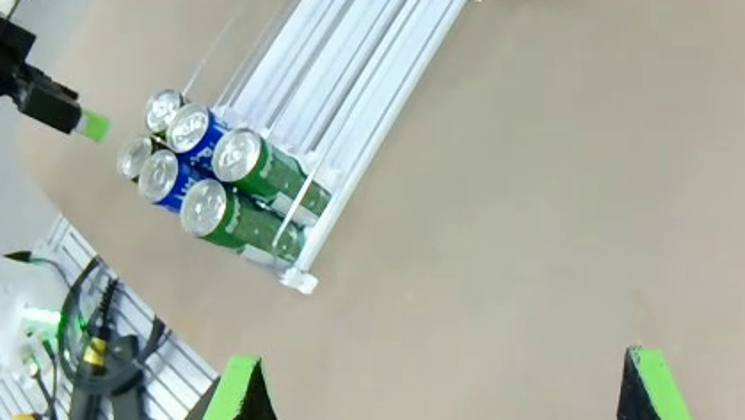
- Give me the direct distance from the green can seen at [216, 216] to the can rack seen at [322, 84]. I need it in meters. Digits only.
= 0.238
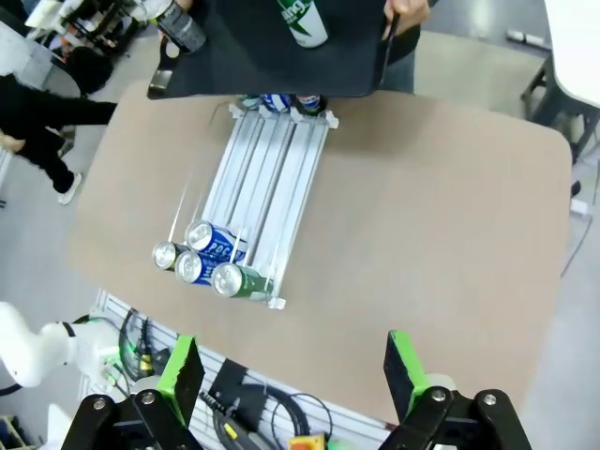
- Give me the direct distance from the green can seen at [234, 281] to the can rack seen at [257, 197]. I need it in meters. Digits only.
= 0.222
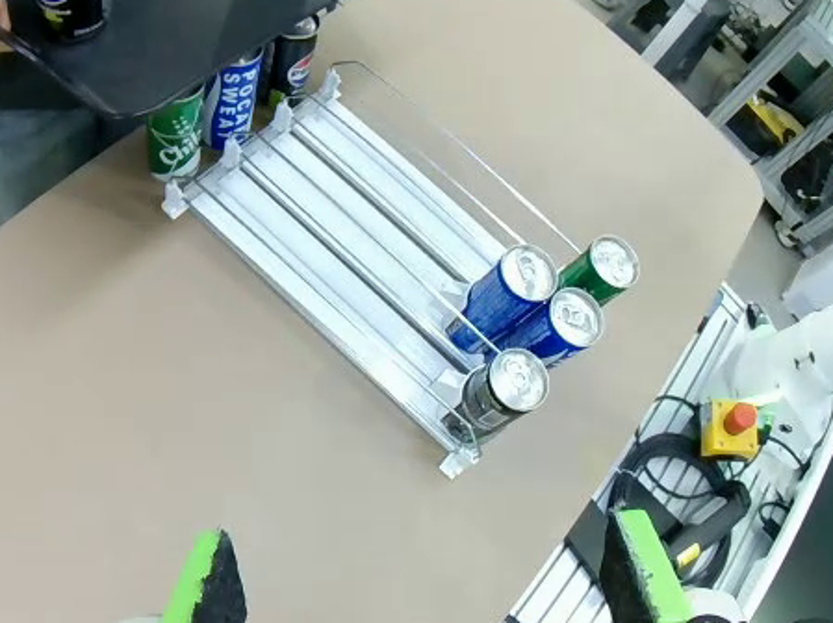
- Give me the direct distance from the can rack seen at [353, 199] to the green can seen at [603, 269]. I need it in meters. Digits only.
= 0.264
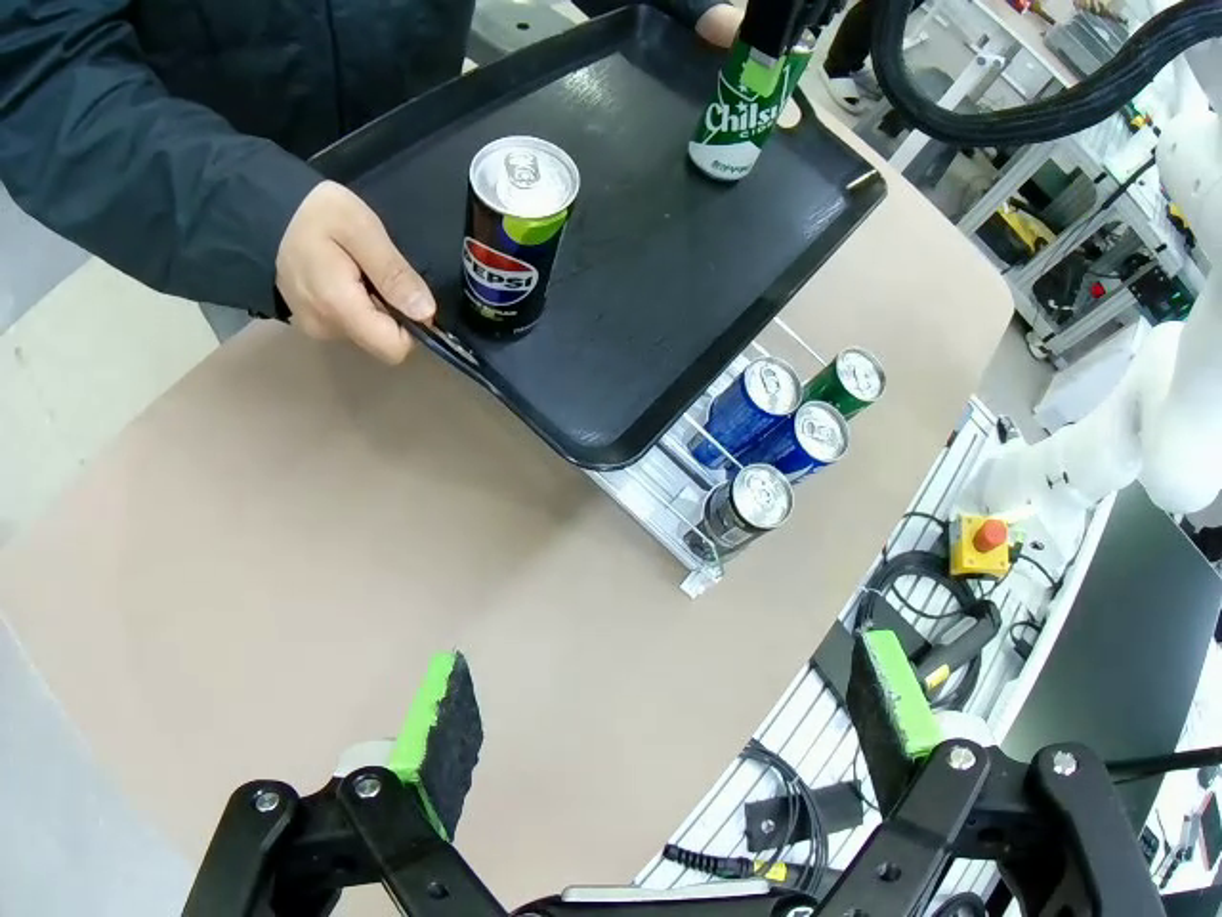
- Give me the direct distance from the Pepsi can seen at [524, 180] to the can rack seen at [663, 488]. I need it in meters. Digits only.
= 0.359
